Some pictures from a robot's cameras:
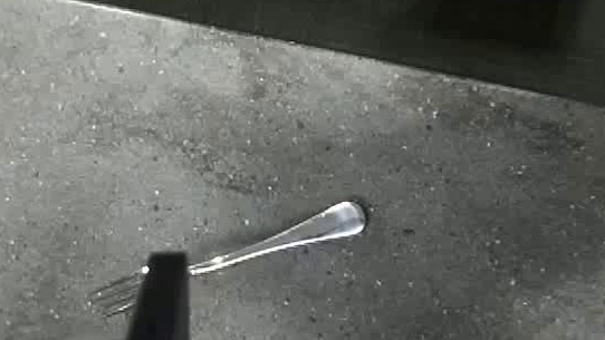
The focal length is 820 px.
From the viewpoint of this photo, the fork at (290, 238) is 542 mm away.
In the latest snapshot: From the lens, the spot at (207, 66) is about 537 mm away.
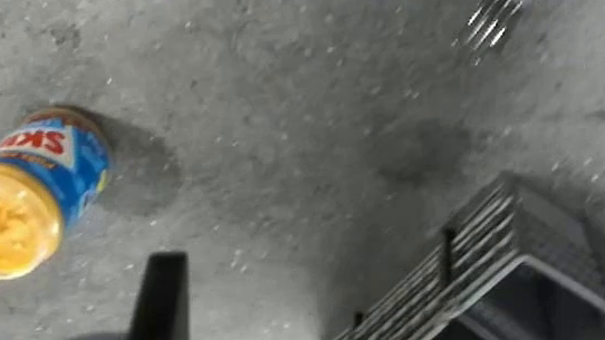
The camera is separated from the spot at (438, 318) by 478 mm.
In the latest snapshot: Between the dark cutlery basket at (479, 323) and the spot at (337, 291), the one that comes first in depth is the dark cutlery basket at (479, 323).
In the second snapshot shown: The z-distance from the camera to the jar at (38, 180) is 490 mm.
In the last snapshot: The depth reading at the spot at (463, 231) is 550 mm.
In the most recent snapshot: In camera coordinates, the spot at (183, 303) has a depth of 143 mm.
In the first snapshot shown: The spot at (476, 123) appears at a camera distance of 514 mm.
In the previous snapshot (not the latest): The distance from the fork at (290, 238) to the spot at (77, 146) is 163 mm.
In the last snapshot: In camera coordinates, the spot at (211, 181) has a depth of 595 mm.
